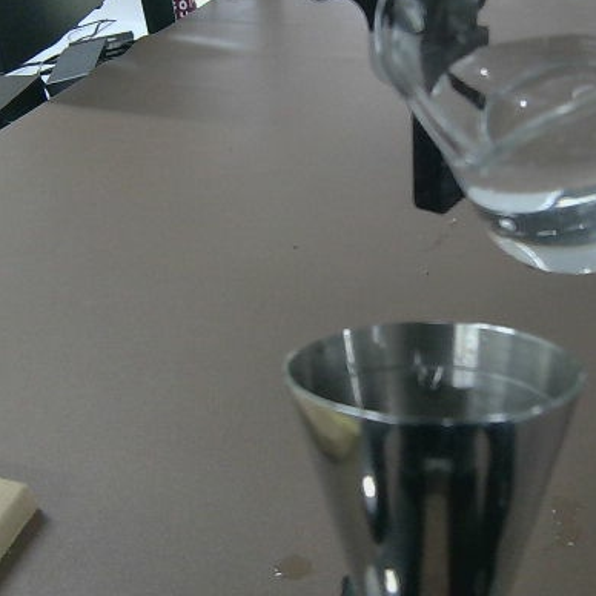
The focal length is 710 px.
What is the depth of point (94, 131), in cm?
67.4
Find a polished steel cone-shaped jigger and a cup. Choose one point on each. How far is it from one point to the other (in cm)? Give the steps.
Polished steel cone-shaped jigger: at (437, 423), depth ≈ 9.3 cm
Cup: at (532, 19), depth ≈ 11.0 cm
Difference in the image plane ≈ 6.0 cm
Depth difference = 11.0 − 9.3 = 1.7 cm
Distance = √(difference in the image plane² + depth difference²) = √(6.0² + 1.7²) = 6.2 cm
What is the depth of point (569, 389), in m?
0.110
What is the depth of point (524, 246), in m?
0.124
